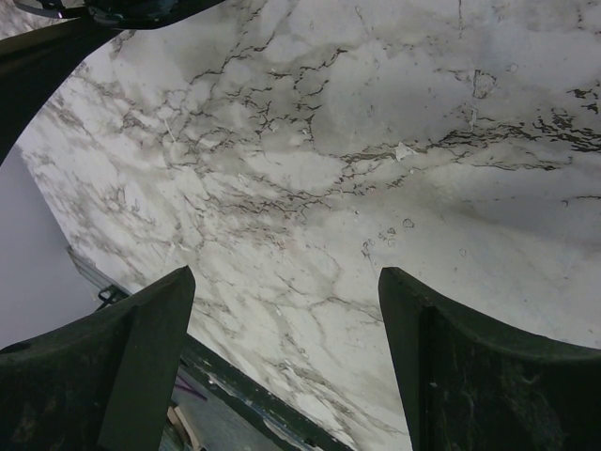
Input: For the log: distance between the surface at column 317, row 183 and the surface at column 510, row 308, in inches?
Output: 4.5 in or so.
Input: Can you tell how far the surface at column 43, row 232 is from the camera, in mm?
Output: That's 745 mm.
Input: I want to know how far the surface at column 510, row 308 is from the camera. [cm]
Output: Around 17.0 cm.
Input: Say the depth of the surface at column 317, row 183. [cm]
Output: Roughly 21.1 cm.
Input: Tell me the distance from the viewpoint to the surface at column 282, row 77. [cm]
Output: Its depth is about 19.0 cm.
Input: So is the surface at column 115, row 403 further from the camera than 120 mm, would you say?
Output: Nope
